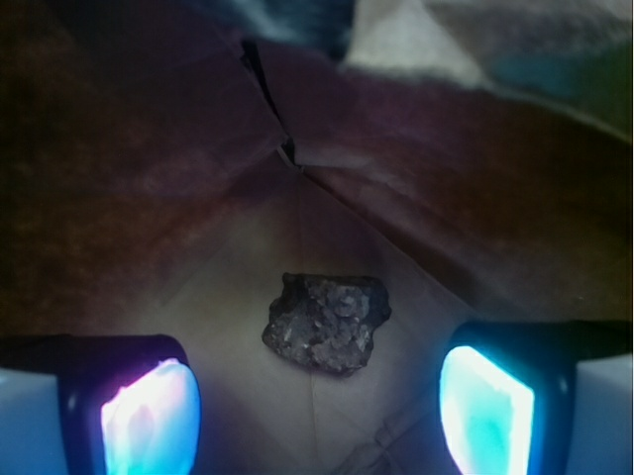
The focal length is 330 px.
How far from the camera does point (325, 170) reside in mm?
122

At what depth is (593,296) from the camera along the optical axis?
92mm

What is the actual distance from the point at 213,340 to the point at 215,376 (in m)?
0.012

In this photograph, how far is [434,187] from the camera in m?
0.103

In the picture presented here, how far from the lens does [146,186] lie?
0.325 ft

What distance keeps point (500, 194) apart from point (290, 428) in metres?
0.096

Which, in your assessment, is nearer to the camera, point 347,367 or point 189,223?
point 347,367

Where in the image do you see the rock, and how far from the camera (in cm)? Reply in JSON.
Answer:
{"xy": [327, 323], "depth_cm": 8.9}

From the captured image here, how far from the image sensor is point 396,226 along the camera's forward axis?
118 mm

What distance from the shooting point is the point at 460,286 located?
0.111 metres

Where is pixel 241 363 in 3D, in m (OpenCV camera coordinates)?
(-0.020, 0.041, 0.110)

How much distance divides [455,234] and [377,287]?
0.105ft

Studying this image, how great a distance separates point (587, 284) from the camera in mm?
92

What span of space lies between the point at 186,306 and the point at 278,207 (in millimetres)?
50

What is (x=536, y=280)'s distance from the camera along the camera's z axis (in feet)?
0.332

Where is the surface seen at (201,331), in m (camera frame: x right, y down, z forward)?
(-0.035, 0.031, 0.115)
